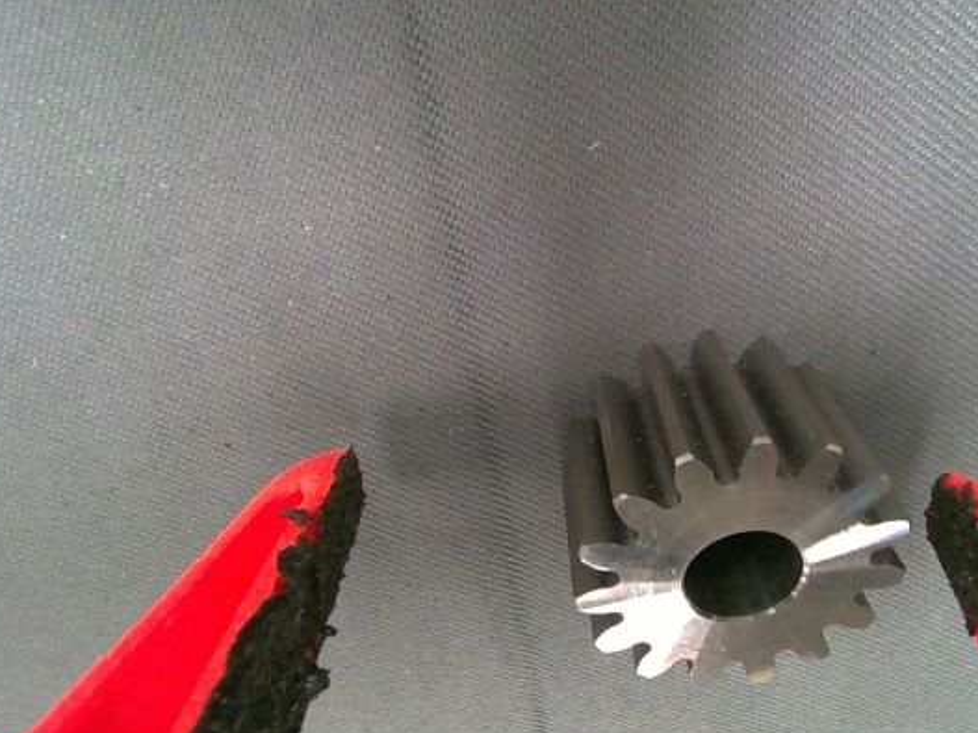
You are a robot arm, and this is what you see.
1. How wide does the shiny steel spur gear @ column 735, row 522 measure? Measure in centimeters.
3.8cm.
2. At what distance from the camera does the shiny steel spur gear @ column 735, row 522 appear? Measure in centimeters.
8.0cm.
